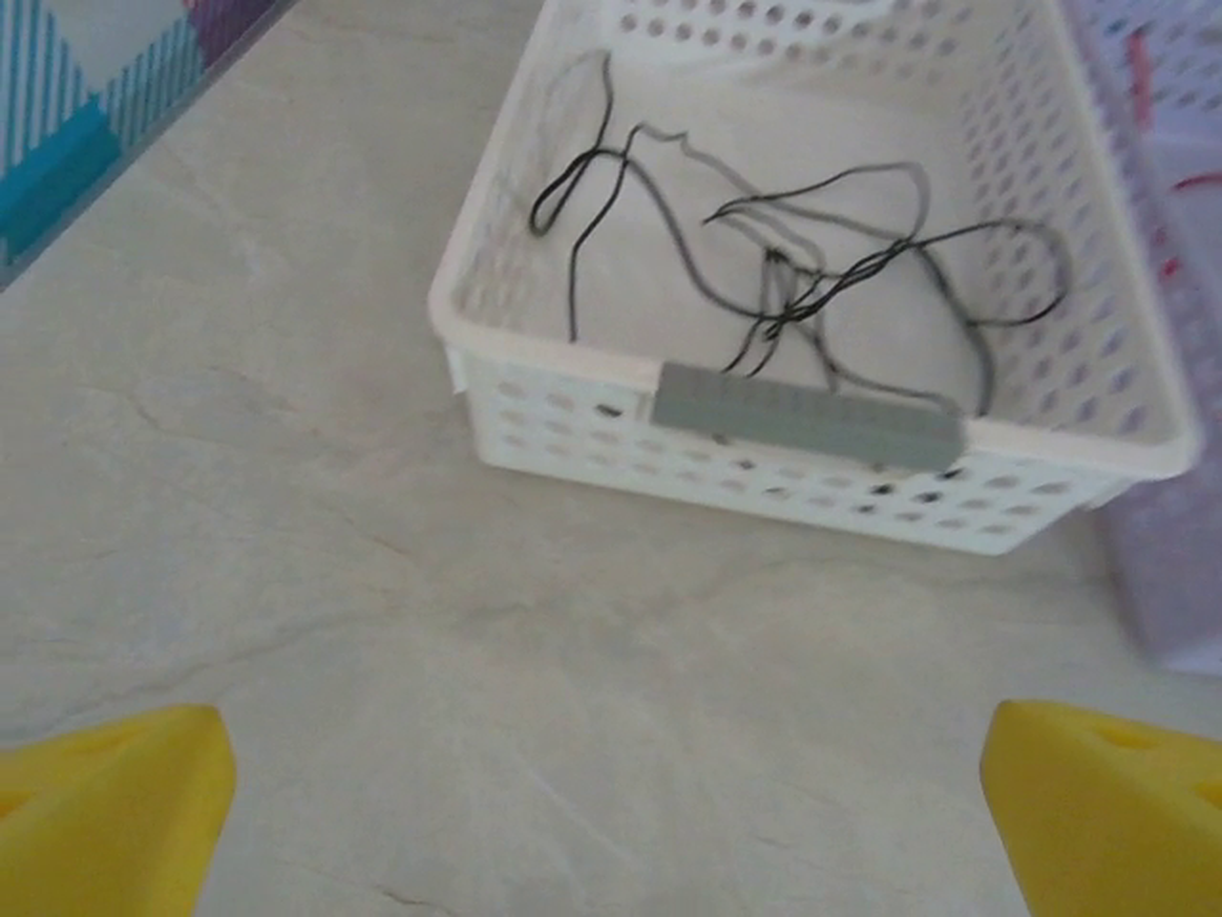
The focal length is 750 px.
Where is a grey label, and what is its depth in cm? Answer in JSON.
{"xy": [802, 419], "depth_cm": 18.8}
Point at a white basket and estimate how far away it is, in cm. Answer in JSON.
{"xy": [556, 365], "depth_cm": 19.1}
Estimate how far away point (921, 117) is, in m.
0.394
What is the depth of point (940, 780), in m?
0.225
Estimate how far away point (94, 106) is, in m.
0.386
